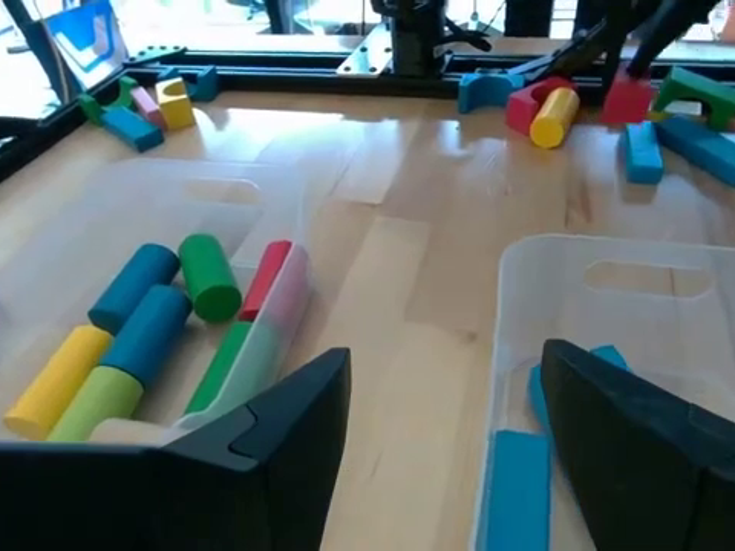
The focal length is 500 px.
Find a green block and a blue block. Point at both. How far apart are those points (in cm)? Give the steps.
Green block: at (685, 84), depth ≈ 42.4 cm
Blue block: at (734, 163), depth ≈ 37.4 cm
Gap across the image ≈ 8.0 cm
Depth gap = 42.4 - 37.4 = 5.0 cm
Total distance = sqrt(gap across the image^2 + depth gap^2) = sqrt(8.0^2 + 5.0^2) = 9.4 cm
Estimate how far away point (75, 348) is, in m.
0.28
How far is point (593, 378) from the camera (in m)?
0.08
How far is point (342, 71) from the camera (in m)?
0.54
